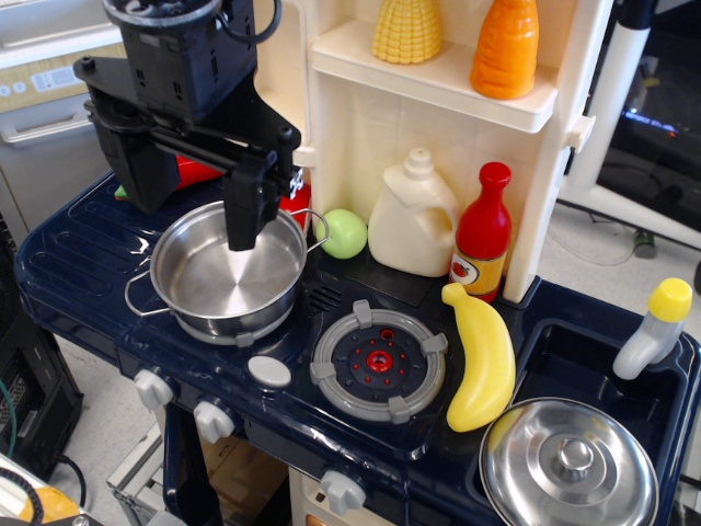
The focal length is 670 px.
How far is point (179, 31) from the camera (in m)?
0.218
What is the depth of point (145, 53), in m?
0.235
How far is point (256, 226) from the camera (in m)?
0.278
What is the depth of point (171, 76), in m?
0.237
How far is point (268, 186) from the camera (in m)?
0.267
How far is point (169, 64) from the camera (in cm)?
23.4
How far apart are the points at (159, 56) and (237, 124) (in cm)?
3.6
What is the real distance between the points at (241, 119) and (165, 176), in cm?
7.8
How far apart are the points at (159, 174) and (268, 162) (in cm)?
7.4
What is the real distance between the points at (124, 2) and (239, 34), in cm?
4.7
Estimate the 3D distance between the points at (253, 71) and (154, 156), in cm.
6.4
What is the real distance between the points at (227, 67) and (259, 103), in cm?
1.8
